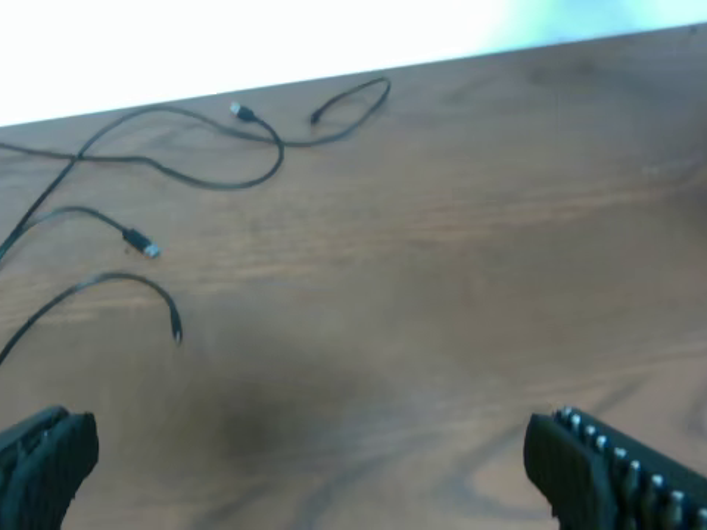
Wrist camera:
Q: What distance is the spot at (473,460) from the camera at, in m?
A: 0.351 meters
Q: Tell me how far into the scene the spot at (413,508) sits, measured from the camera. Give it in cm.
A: 32.7 centimeters
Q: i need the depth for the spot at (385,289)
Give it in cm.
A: 44.9 centimeters
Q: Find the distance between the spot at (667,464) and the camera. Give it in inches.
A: 2.9 inches
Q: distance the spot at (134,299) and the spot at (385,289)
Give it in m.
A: 0.232 meters
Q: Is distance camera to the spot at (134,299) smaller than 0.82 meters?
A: yes
